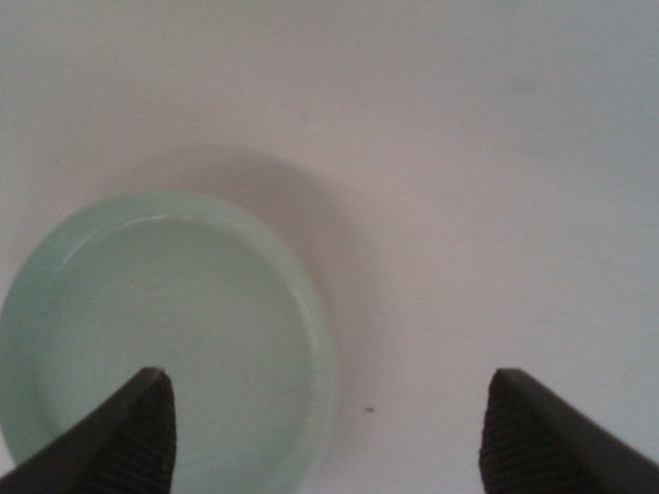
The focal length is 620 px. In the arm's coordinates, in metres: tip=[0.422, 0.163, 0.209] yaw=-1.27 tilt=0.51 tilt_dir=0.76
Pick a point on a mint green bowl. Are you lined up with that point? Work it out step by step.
Mint green bowl: at (162, 283)
Going straight down, the gripper lands at: (403, 354)
Error right in the picture ≈ -0.125 m
Error up in the picture ≈ 0.036 m
Picture right, in the arm's axes = (cos(yaw), sin(yaw)) = (cos(-1.27), sin(-1.27)) = (0.296, -0.955)
Picture up, in the arm's axes = (-sin(yaw), cos(yaw)) = (0.955, 0.296)
Move = error right · picture right + error up · picture up = -0.125 · (0.296, -0.955) + 0.036 · (0.955, 0.296) = (-0.003, 0.130) m
Target = tip + move = (0.422, 0.163) + (-0.003, 0.130) = (0.419, 0.293) m
Distance to move = √((-0.003)² + 0.130²) = 0.130 m
Lined up (within 0.02 m)? 0.130 ≥ 0.02, so no
